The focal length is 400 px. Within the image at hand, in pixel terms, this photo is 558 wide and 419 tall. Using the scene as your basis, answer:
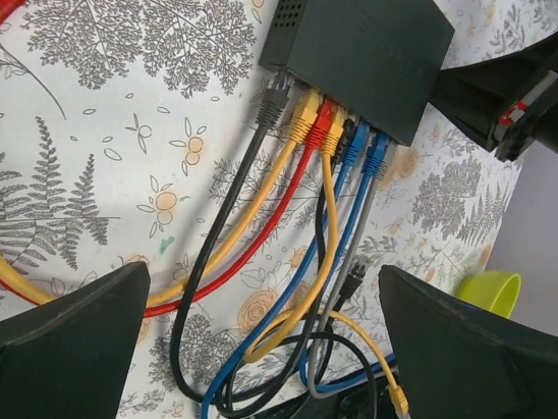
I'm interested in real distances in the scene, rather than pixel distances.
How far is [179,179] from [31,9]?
0.104 metres

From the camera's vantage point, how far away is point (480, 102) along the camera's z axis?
0.318m

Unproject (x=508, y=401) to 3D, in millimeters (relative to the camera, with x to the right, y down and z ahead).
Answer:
(41, 34, 71)

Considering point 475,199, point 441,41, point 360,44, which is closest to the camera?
point 360,44

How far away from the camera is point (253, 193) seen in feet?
0.887

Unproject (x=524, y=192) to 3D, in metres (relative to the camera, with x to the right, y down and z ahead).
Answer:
(0.398, -0.028, 0.654)

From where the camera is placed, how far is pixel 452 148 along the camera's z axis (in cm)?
44.4

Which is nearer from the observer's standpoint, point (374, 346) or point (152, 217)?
point (152, 217)

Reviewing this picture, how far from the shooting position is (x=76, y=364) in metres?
0.092

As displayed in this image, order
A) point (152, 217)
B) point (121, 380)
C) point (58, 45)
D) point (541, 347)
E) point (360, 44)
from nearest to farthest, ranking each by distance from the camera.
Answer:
point (541, 347)
point (121, 380)
point (58, 45)
point (152, 217)
point (360, 44)

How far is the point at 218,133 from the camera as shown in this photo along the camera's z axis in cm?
23.9

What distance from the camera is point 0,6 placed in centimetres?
15.3

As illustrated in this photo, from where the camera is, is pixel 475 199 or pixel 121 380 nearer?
pixel 121 380

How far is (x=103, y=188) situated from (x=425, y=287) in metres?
0.161

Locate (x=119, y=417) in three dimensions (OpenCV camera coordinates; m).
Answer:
(-0.104, 0.136, 0.250)

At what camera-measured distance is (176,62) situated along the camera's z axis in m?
0.209

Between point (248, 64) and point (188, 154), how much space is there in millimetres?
64

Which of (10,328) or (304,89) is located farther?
(304,89)

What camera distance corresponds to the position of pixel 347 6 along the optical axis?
24.3 centimetres

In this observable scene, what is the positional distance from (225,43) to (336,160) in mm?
116

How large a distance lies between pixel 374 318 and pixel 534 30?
15.45 inches

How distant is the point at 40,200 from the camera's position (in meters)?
0.183

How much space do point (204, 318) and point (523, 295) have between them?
1.953 feet
